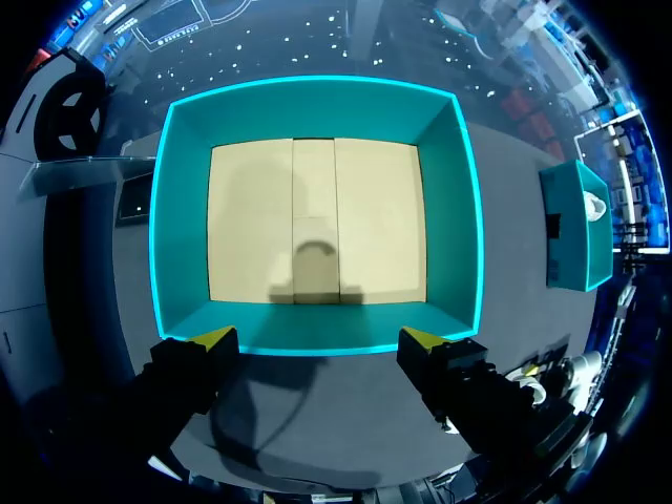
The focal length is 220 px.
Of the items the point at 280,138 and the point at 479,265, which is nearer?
the point at 479,265

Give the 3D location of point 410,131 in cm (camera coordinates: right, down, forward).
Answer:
(12.7, -18.6, 29.4)

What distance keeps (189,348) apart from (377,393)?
0.38m

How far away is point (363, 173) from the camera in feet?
1.08

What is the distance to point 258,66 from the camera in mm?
324

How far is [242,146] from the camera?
1.053 feet

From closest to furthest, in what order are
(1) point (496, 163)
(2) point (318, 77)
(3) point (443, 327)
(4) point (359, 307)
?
(2) point (318, 77), (3) point (443, 327), (4) point (359, 307), (1) point (496, 163)

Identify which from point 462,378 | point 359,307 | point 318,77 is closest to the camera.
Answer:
point 462,378

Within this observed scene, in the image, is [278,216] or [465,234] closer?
[465,234]

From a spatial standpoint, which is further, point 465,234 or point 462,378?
point 465,234

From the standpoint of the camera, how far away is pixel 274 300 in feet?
1.07

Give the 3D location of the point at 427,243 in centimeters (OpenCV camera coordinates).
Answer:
(15.8, -1.3, 33.0)

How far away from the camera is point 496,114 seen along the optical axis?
1.131ft

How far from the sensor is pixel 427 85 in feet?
1.10

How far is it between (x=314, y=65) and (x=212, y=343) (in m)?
0.48

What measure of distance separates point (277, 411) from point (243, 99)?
50.7 centimetres

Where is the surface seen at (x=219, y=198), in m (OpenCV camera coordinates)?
(-0.175, -0.085, 0.323)

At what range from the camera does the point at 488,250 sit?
1.138ft

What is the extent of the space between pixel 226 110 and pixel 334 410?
51.6 centimetres

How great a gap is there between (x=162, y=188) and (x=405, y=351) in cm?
28.4

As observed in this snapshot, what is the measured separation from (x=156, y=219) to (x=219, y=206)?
13.4 cm

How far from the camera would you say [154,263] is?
0.19 metres

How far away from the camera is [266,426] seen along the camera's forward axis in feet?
1.10
